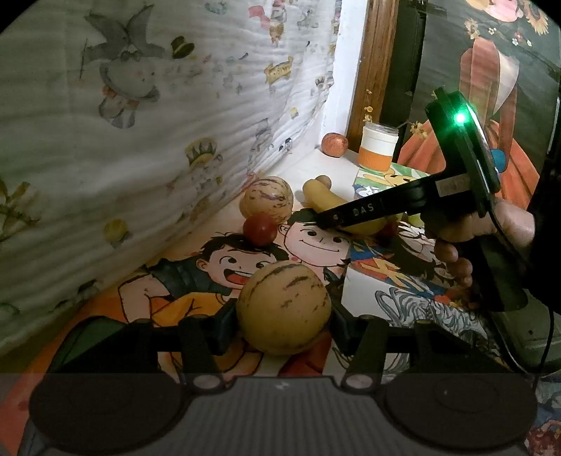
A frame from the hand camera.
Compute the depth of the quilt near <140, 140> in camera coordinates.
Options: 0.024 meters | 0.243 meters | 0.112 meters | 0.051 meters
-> 0.112 meters
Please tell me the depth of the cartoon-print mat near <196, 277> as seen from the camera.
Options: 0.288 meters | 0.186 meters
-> 0.186 meters
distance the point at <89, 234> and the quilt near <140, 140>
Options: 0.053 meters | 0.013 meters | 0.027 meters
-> 0.053 meters
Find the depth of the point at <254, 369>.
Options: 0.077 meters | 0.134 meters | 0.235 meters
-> 0.134 meters
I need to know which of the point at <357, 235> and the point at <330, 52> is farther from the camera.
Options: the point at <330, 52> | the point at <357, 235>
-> the point at <330, 52>
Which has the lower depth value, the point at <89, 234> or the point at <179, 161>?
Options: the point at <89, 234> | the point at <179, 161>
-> the point at <89, 234>
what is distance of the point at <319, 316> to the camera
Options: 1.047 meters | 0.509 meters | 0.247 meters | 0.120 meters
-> 0.120 meters
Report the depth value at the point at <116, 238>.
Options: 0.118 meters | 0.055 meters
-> 0.118 meters
